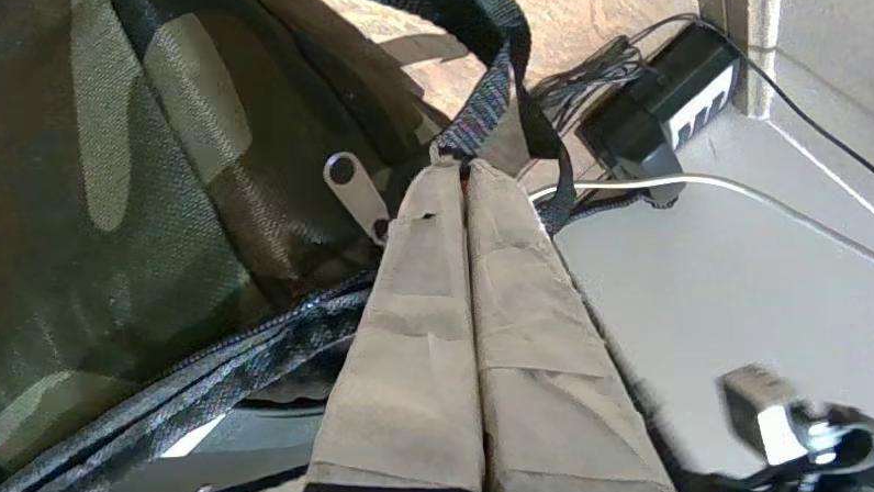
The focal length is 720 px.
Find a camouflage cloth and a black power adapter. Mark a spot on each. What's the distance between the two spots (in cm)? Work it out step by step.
Camouflage cloth: pixel (44, 208), depth ≈ 20.1 cm
Black power adapter: pixel (649, 118), depth ≈ 65.0 cm
Gap in the image plane ≈ 34.5 cm
Depth gap = 65.0 - 20.1 = 44.9 cm
Distance = √(gap in the image plane² + depth gap²) = √(34.5² + 44.9²) = 56.6 cm
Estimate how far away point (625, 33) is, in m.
0.599
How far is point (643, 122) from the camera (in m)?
0.651
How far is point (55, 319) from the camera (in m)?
0.195
